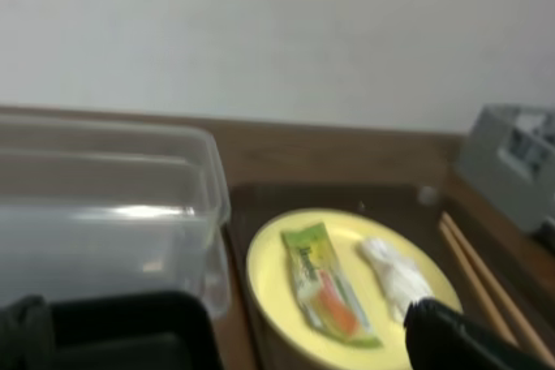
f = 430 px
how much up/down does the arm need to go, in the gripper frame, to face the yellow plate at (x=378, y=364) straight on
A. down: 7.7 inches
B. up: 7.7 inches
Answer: A.
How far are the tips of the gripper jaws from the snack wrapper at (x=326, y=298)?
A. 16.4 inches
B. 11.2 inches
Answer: B.
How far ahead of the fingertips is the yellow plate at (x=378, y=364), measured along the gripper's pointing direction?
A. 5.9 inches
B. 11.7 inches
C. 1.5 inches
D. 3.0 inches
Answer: A.
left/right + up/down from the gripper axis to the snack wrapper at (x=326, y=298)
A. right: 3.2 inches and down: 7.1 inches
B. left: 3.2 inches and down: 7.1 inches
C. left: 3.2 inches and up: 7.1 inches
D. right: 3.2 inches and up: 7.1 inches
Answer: A.
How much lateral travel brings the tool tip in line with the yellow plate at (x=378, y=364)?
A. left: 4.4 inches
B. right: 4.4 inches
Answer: B.
